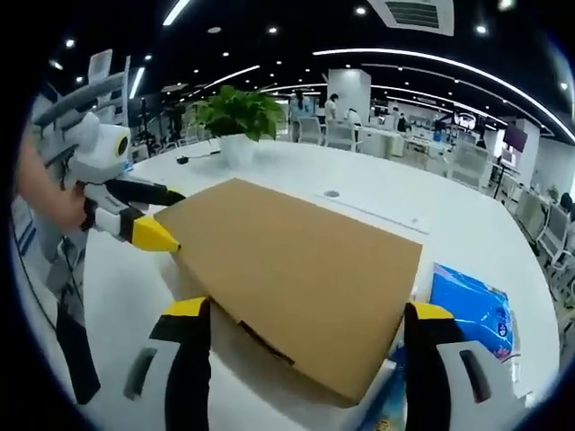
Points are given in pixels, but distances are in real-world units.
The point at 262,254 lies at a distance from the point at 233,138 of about 24.9 in.
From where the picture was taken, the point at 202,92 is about 185.2 in away.
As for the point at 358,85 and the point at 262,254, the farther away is the point at 358,85.
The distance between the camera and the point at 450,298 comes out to 5.1 in.
